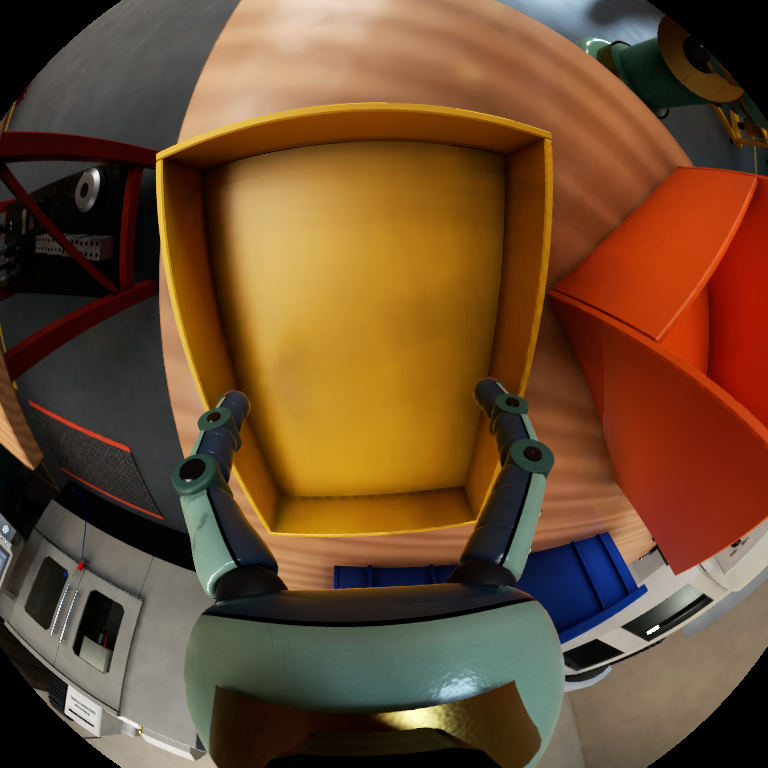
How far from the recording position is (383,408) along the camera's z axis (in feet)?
0.416

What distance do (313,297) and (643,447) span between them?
16.8 cm

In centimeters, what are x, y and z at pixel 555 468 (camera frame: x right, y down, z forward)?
(12.4, 6.1, 17.0)

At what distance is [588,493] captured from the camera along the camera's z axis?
0.200 m

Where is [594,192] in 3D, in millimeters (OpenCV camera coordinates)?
(96, -88, 81)

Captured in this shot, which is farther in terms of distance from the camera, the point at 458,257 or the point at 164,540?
the point at 164,540

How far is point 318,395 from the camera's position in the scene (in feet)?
0.397

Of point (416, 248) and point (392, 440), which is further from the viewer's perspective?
point (392, 440)

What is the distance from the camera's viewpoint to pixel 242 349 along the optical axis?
107mm

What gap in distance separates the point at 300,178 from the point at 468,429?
134mm

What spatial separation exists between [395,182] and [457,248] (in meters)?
0.033

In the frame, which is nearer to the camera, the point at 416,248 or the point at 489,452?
the point at 416,248

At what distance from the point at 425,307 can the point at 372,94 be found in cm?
8.9

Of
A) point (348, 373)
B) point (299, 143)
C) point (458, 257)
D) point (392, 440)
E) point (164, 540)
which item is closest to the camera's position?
point (299, 143)

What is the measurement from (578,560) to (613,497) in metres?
0.096

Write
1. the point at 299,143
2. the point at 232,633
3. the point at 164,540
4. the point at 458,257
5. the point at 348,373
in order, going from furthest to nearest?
the point at 164,540 → the point at 348,373 → the point at 458,257 → the point at 299,143 → the point at 232,633

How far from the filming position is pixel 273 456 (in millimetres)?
138

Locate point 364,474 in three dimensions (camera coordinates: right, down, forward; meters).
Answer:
(-0.011, 0.050, 0.149)

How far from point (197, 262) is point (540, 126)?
0.478 ft

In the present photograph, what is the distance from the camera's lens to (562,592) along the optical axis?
20.3cm

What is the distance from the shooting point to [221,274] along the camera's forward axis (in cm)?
9.0

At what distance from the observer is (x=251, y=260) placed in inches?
3.52

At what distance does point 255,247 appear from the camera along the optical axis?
0.286 ft
